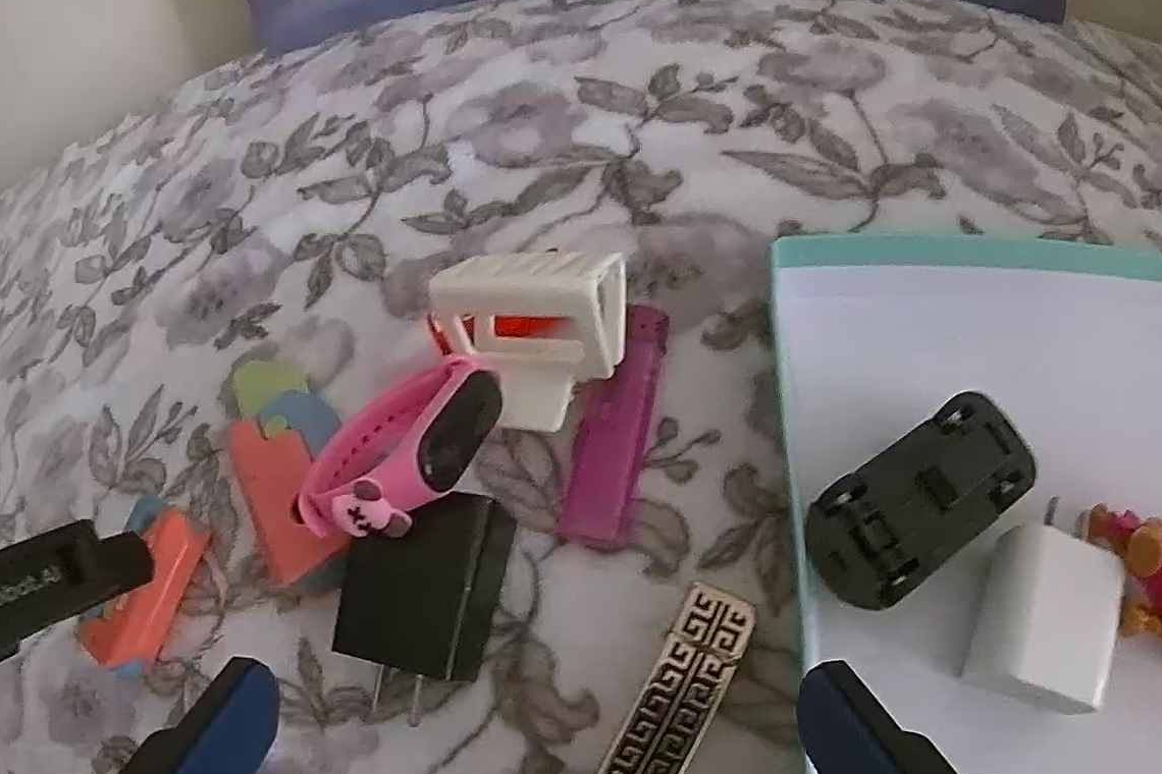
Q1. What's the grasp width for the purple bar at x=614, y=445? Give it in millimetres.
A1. about 22 mm

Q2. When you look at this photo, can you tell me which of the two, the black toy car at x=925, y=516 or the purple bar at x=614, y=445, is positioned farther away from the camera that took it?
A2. the purple bar

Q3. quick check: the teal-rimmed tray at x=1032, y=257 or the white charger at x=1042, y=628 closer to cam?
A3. the white charger

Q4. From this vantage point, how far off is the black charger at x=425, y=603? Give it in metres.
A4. about 0.163 m

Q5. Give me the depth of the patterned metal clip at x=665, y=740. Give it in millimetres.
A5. about 146 mm

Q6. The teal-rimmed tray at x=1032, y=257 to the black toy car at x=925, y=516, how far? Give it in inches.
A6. about 4.4 in

